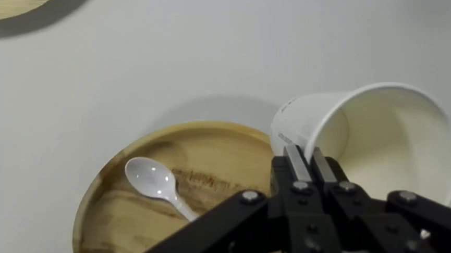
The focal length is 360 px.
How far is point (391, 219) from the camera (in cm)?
10.1
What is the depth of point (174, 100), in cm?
34.5
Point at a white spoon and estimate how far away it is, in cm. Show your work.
Position in the image: (151, 177)
Opposite edges: (156, 199), (171, 171)
Apparent size = √((171 − 156)² + (199 − 171)²) = 32 px
Physical size ≈ 3.3 cm
Depth = focal length × physical size / apparent size = 360 × 3.3 / 32 = 37.1 cm
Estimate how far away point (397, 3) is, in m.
0.333
